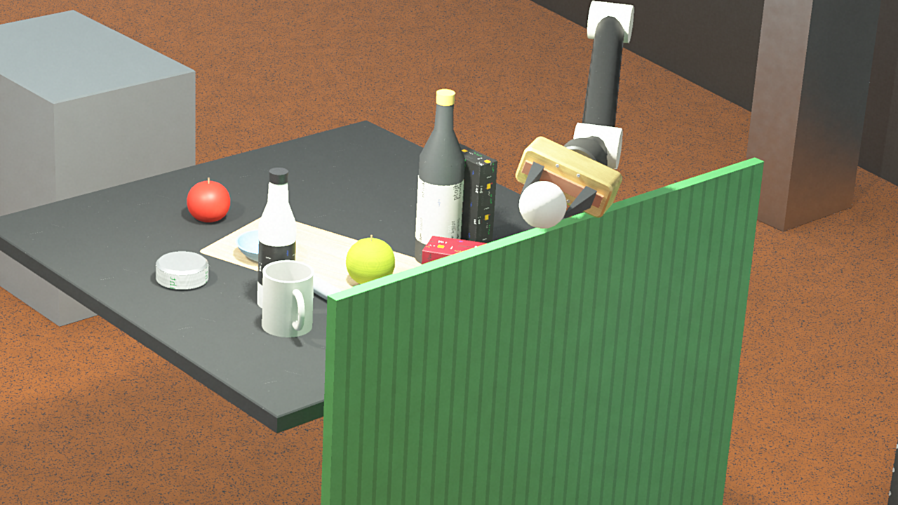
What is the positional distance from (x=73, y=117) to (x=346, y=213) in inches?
56.15

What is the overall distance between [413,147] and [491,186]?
20.26 inches

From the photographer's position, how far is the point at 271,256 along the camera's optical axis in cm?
344.2

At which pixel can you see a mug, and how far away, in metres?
[287, 299], 3.372 metres

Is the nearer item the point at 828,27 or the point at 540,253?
the point at 540,253

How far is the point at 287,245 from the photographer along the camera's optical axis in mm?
3439

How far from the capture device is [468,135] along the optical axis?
257.96 inches

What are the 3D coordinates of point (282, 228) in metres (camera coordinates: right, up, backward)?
(-0.263, 0.038, -3.424)

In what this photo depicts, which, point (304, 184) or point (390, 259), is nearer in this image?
point (390, 259)

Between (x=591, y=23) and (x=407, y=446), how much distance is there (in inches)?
33.07

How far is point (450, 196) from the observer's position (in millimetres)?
3610

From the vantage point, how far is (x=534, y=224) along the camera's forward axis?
306.3 cm

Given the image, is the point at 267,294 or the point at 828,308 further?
the point at 828,308

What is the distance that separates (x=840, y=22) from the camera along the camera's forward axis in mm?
5843

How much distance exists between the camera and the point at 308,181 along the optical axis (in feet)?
13.030

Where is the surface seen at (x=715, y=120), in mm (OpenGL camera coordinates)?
(832, 413, -6773)

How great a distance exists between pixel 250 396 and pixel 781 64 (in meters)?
2.988

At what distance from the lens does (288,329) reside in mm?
3394
